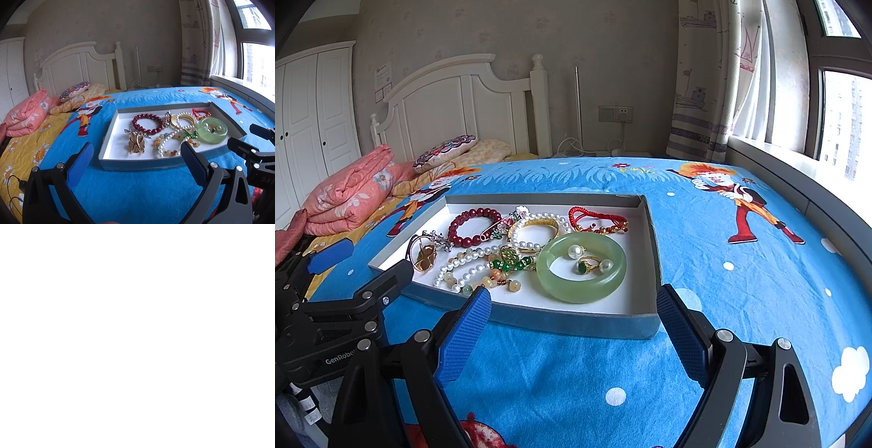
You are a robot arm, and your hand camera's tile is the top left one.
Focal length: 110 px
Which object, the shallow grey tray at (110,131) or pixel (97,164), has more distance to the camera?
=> the shallow grey tray at (110,131)
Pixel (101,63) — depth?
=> around 108cm
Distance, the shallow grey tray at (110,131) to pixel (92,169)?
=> around 9cm
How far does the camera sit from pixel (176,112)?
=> around 29cm
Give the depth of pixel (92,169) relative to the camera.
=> around 16cm
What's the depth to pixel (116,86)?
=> around 121cm
